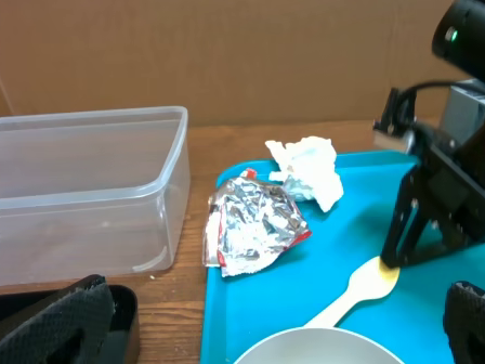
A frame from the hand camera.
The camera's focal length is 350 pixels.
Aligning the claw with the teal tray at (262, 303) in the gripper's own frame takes 14 mm to the left and 154 mm down.
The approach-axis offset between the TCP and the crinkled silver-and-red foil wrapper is 192 mm.
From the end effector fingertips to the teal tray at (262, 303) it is 209 mm.
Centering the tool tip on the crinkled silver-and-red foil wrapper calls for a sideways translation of 22 mm to the left.
